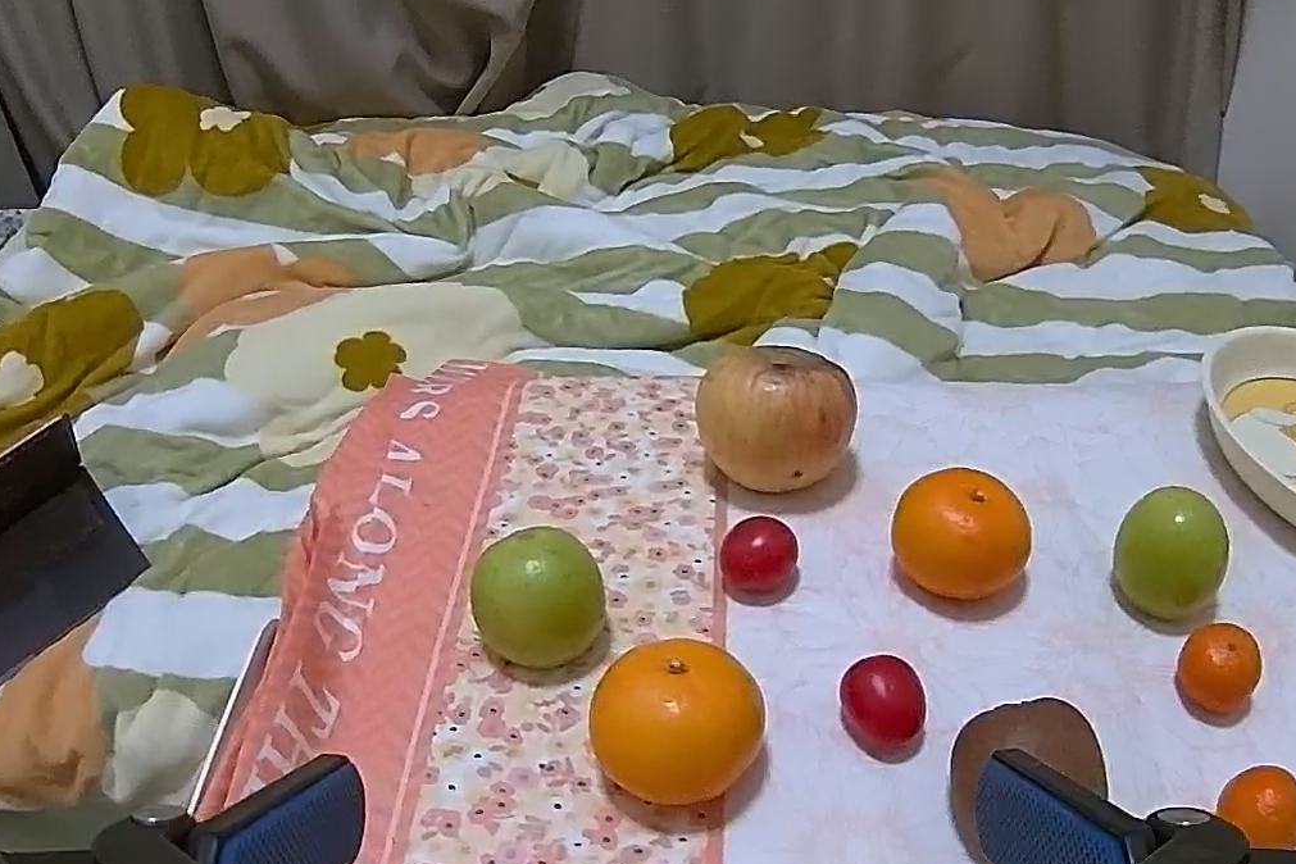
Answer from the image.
Tell me the distance from the camera to the red cherry tomato at (880,690).
Options: 329 millimetres | 615 millimetres | 1149 millimetres | 176 millimetres
Answer: 329 millimetres
Give me the width of the green apple at (539,598), please.
Options: 30 millimetres | 82 millimetres | 18 millimetres | 50 millimetres
Answer: 50 millimetres
More than 20 millimetres wide: is that true of the red cherry tomato at (880,690)?
Options: No | Yes
Answer: Yes
Compute the depth of the green apple at (539,598) in camera coordinates.
Options: 347 millimetres | 236 millimetres
Answer: 347 millimetres
